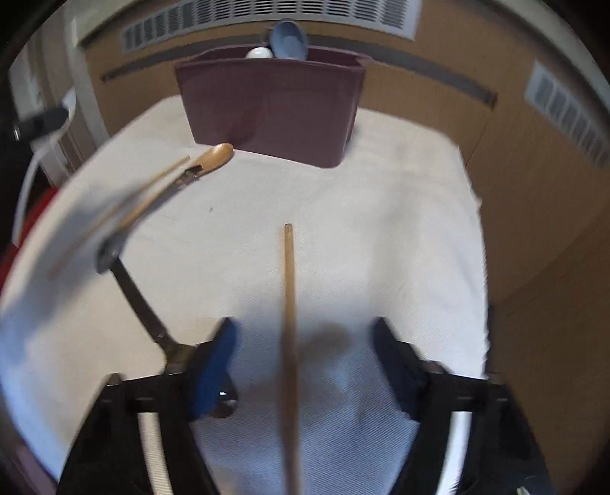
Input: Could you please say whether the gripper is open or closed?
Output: It is open.
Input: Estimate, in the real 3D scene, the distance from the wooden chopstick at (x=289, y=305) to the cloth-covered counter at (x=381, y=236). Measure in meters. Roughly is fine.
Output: Approx. 0.09 m.
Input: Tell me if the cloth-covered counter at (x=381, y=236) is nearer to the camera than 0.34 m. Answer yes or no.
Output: Yes.
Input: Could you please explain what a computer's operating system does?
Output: It manages the computer's hardware and lets other programs run on it.
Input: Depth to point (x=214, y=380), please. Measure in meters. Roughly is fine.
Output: Approx. 0.08 m.
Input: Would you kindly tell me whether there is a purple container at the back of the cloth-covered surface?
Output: Yes, there is.
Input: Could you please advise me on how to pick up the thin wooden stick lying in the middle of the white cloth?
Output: Grasp it gently across its narrow width near the middle so that it stays balanced and doesn't snap.
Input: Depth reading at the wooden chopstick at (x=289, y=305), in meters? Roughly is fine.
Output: Approx. 0.14 m.
